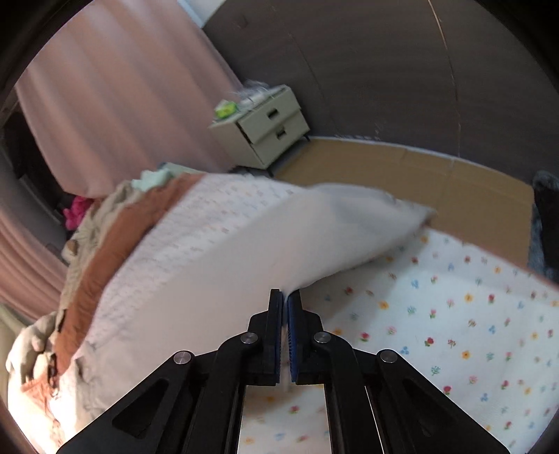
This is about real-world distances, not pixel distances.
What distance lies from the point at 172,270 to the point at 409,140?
111.7cm

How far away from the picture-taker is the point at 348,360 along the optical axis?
65 millimetres

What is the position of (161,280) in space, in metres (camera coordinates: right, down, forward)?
(-0.228, 0.077, 0.363)

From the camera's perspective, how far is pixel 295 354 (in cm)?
7.3

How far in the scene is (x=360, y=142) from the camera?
3.584ft

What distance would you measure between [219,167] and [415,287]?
4.582ft

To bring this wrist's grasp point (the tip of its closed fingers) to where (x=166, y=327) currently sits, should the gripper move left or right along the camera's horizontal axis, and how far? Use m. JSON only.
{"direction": "left", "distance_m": 0.183}

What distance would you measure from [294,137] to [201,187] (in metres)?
0.858

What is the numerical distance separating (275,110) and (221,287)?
1101 mm

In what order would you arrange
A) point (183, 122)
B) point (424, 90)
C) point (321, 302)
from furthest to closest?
point (183, 122), point (424, 90), point (321, 302)

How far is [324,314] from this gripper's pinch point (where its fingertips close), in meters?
0.089

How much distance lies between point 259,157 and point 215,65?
30.48 inches

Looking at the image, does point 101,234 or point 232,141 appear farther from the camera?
point 232,141

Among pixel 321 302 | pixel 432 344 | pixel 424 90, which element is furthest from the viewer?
pixel 424 90

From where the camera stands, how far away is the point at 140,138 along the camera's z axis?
0.989 meters

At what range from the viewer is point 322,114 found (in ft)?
3.584

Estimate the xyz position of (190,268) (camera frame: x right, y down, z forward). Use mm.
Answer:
(-152, 47, 339)

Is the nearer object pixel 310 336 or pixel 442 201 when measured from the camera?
pixel 310 336

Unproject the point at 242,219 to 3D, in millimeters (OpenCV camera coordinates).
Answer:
(-62, -34, 345)

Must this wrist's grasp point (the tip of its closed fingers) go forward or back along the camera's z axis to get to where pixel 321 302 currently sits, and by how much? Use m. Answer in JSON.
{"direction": "forward", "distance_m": 0.080}

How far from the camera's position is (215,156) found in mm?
1299

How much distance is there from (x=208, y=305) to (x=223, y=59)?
5.157ft

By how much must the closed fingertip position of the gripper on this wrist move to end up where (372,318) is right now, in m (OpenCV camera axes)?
(0.081, 0.034, 0.046)

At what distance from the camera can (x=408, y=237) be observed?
208 millimetres

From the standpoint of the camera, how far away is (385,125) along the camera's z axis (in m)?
0.882

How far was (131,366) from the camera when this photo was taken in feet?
0.886
